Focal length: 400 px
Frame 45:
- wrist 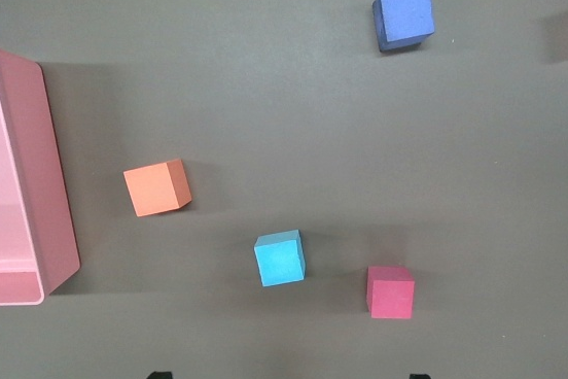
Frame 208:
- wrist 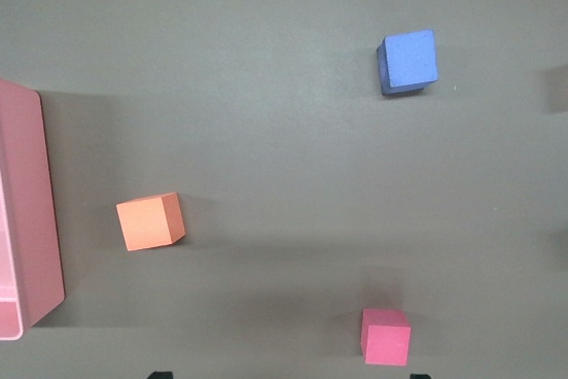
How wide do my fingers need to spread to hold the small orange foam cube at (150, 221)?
About 7.9 centimeters
